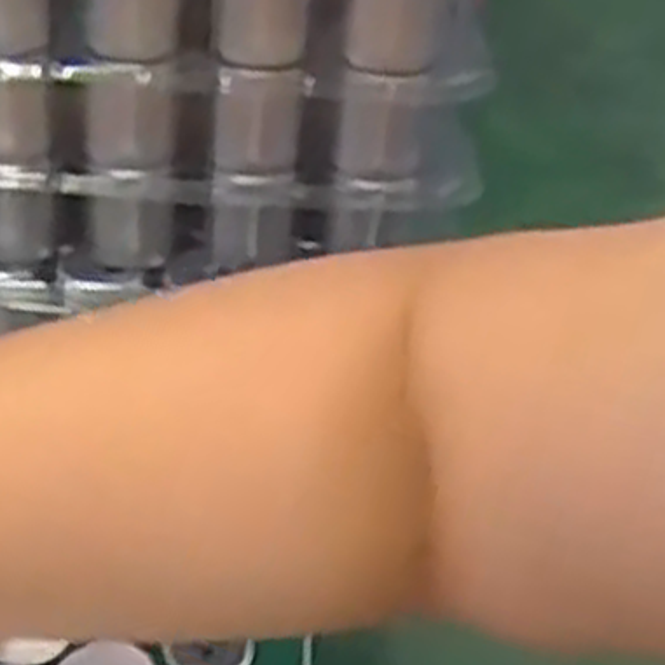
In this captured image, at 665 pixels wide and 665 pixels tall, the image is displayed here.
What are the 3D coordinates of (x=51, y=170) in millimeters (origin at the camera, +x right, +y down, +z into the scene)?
(-91, -53, 447)

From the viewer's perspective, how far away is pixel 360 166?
17.81 inches

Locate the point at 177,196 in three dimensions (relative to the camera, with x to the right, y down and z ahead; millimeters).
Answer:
(-50, -44, 447)

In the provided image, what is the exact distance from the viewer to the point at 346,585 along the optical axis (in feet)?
1.128

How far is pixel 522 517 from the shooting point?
0.985 ft

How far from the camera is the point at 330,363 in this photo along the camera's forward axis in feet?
1.061

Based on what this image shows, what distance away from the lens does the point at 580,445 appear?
0.957ft

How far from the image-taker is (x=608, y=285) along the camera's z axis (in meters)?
0.303

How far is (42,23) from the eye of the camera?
418mm

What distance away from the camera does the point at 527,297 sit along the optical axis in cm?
31.6

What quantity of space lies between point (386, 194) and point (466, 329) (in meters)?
0.138

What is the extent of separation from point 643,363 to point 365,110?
17.3cm

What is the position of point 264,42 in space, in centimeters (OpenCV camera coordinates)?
(-2.1, -8.7, 42.4)

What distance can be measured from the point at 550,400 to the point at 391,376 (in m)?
0.040

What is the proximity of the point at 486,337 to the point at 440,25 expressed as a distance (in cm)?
14.8

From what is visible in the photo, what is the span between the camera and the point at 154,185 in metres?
0.444

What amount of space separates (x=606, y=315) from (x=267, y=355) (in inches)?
3.09
